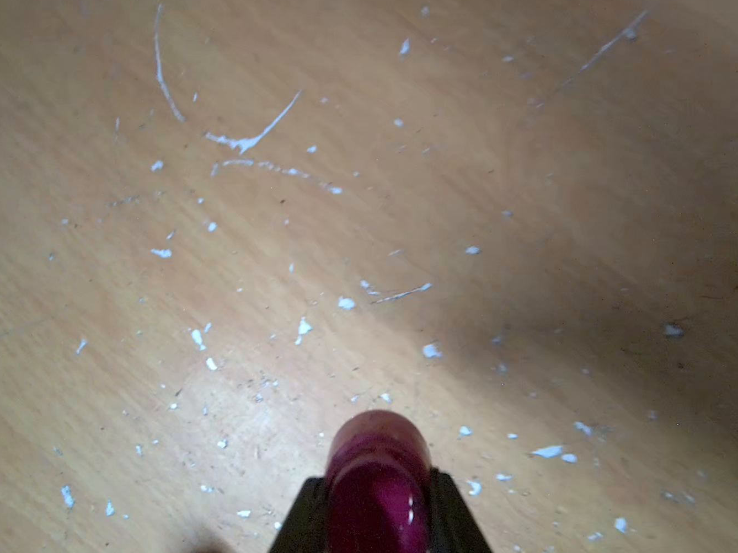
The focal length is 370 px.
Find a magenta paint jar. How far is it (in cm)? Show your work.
Pixel: (379, 454)
Edges: (328, 506), (426, 506)
Span in the image = 426 - 328 = 98 px
Physical span ≈ 2.2 cm
Distance = focal length × physical span / span in the image = 370 × 2.2 / 98 = 8.3 cm
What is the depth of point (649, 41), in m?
0.186
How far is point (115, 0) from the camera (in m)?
0.212
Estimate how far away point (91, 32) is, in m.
0.213
